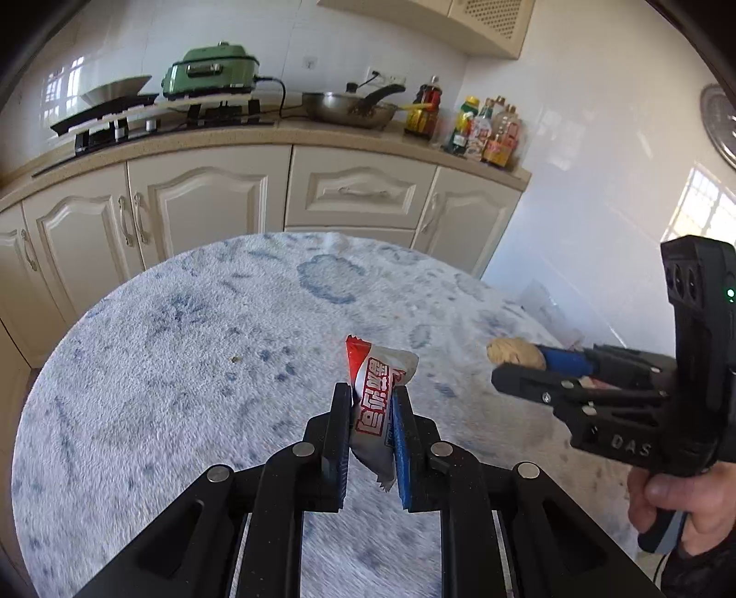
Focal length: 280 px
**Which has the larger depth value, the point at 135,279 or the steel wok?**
the steel wok

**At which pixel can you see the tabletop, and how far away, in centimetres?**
183,349, 18.3 centimeters

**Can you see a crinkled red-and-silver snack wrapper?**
yes

